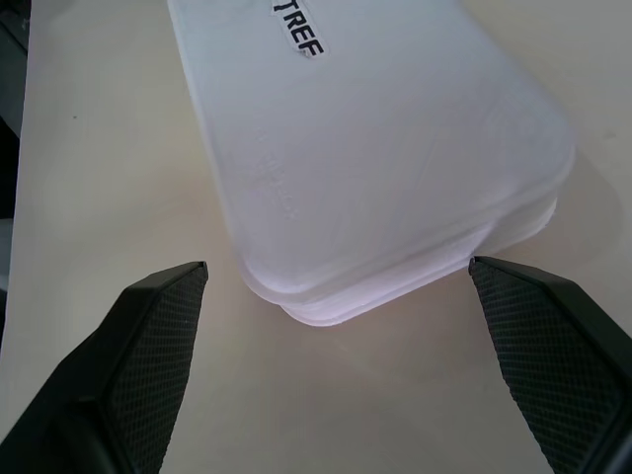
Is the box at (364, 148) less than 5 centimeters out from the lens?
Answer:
No
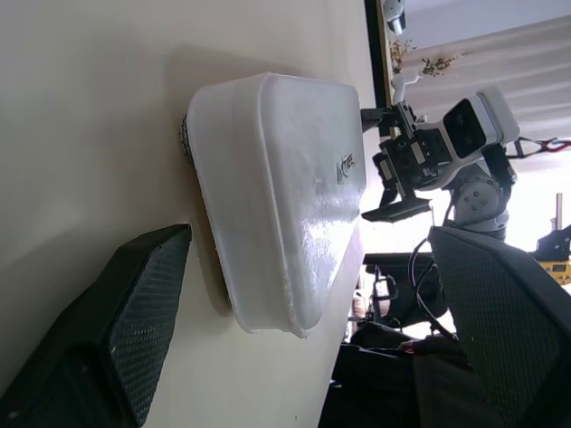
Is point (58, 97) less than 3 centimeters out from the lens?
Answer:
No
